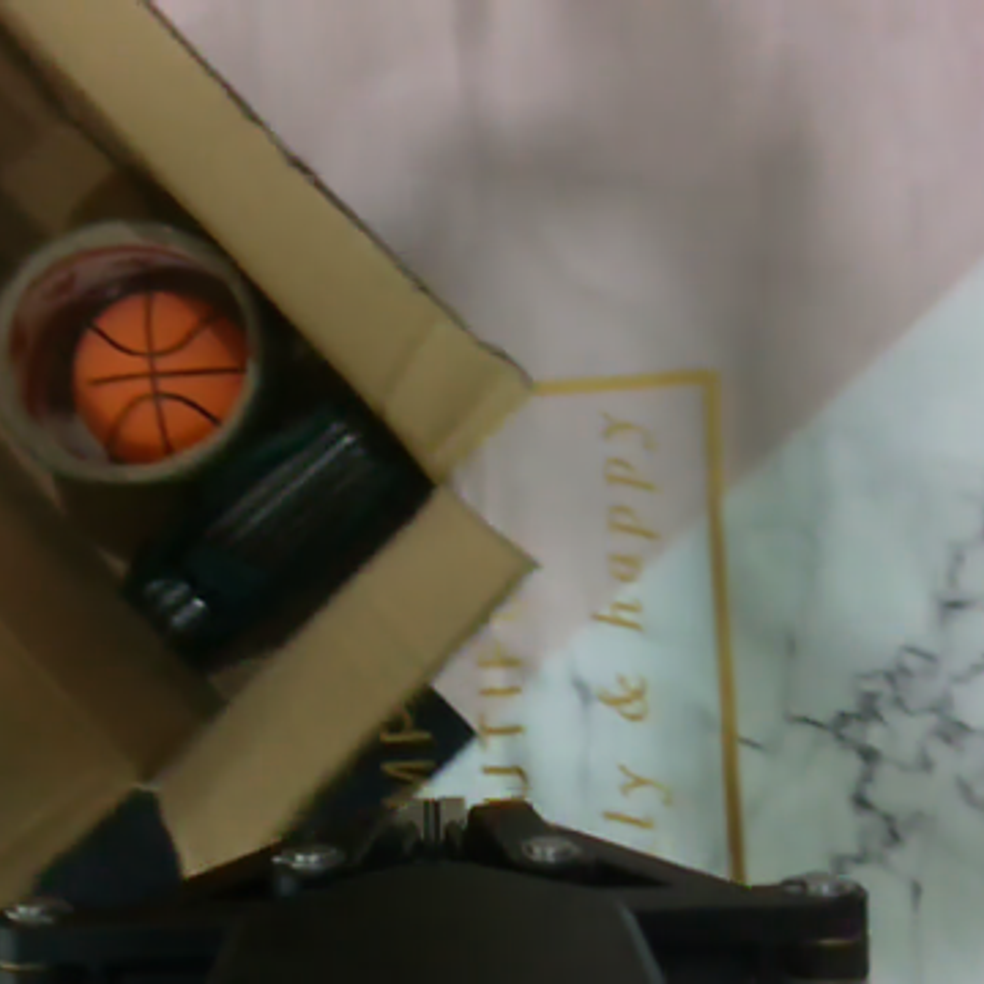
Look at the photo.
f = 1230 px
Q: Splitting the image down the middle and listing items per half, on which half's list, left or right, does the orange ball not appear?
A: right
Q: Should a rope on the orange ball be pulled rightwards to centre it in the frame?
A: yes
